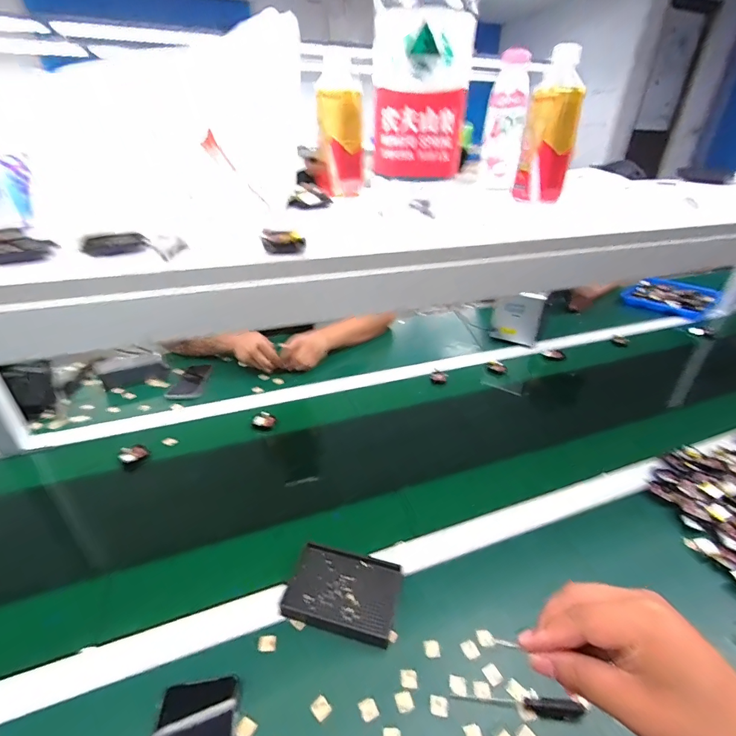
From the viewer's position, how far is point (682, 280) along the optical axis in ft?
4.717

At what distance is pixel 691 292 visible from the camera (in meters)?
1.390

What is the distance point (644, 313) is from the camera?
135.5 cm

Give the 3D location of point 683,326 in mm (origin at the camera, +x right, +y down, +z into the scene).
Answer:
(1060, -141, 1296)

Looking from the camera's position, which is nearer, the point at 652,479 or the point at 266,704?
the point at 266,704

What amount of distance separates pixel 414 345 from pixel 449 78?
0.909 metres

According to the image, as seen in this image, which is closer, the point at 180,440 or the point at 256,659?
the point at 256,659

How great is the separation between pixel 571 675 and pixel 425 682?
225 mm

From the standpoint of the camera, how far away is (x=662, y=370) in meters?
1.348

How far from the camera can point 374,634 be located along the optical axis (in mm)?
449

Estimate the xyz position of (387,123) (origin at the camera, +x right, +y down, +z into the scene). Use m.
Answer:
(0.018, -0.225, 0.355)

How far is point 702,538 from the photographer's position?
1.803ft

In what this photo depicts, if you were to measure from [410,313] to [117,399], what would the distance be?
810mm

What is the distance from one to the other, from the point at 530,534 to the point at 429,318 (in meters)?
0.751

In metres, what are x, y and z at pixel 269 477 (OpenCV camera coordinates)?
(-0.302, 0.337, 1.187)

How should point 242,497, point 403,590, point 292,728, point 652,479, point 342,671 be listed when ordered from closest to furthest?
point 292,728, point 342,671, point 403,590, point 652,479, point 242,497

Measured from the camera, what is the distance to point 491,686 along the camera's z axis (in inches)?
16.34

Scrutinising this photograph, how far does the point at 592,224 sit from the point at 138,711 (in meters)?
1.376

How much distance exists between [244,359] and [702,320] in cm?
147.5

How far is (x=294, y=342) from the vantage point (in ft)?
3.016

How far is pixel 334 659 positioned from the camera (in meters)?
0.433

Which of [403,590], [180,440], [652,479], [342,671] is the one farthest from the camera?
[180,440]

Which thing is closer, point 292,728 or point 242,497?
point 292,728
